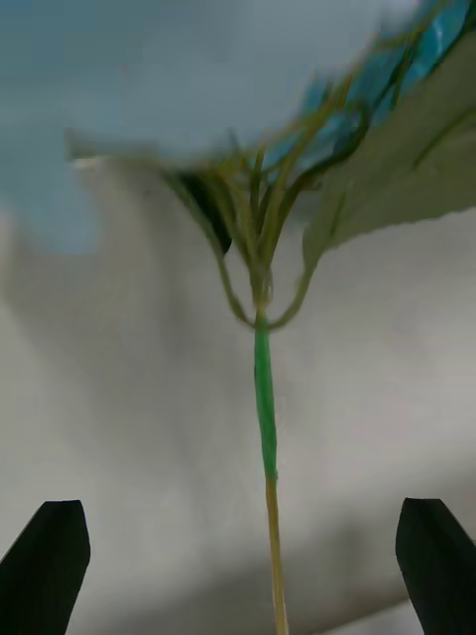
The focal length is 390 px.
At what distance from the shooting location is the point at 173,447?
0.149m

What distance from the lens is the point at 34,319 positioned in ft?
0.484

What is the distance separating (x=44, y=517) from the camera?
0.287 feet

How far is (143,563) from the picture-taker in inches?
6.16

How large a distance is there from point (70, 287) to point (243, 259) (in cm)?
6.5

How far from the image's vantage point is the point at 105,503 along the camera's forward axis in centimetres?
15.5

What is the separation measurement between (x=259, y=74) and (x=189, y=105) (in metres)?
0.025

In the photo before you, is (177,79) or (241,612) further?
(241,612)

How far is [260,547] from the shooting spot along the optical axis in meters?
0.151

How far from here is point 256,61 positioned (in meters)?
0.128

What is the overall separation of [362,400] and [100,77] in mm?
146

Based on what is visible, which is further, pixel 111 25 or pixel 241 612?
pixel 241 612

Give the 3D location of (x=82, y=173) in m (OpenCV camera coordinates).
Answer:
(-0.054, -0.052, 0.139)

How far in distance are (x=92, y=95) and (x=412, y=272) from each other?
126mm

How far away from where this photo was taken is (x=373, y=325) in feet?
0.444

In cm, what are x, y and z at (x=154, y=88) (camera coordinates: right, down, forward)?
(-2.7, -7.9, 13.2)

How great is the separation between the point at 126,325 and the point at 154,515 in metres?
0.076

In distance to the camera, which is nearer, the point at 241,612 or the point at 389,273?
the point at 389,273

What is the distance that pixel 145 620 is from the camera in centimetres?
16.0

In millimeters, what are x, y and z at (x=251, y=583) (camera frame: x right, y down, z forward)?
(7, 105, 153)

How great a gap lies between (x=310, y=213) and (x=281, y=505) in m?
0.108
